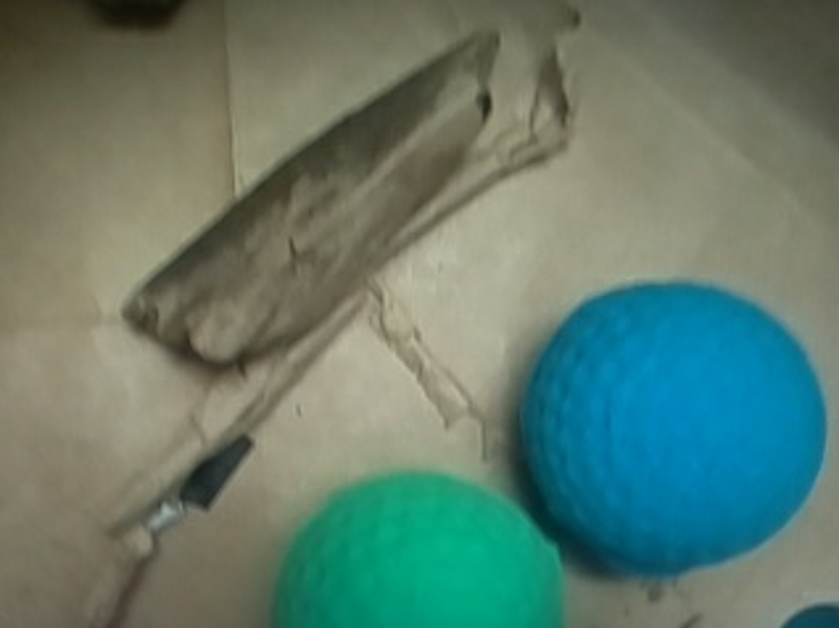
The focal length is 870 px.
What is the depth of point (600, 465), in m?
0.111
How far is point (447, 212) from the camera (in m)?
0.139
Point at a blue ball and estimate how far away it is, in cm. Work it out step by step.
Position in the image: (674, 405)
Opposite edges: (528, 465), (815, 385)
Apparent span = √((815 − 528)² + (465 − 385)²) = 298 px
Physical span ≈ 3.8 cm
Distance = focal length × physical span ÷ apparent span = 870 × 3.8 ÷ 298 = 11.1 cm
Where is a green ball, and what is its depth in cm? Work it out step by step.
Position in the image: (418, 602)
Opposite edges: (275, 624), (560, 624)
Apparent span = 560 − 275 = 285 px
Physical span ≈ 3.7 cm
Distance = focal length × physical span ÷ apparent span = 870 × 3.7 ÷ 285 = 11.3 cm
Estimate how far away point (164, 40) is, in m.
0.140
